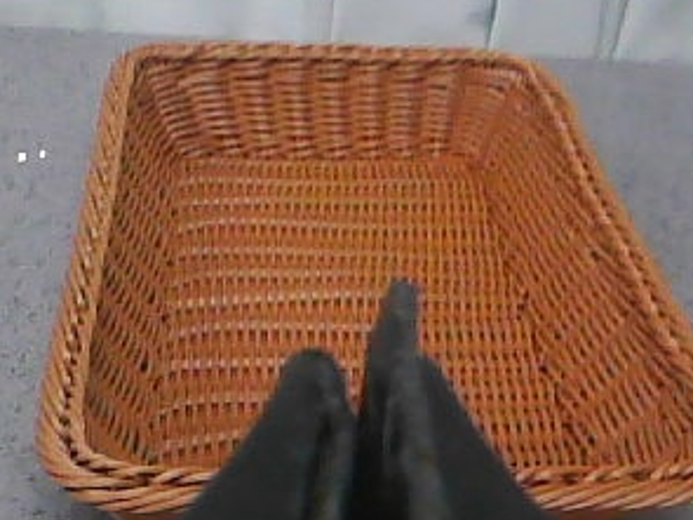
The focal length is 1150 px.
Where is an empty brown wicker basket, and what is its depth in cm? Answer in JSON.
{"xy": [562, 231], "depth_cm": 54.7}
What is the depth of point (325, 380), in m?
0.12
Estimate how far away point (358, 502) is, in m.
0.11
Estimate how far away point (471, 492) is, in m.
0.09
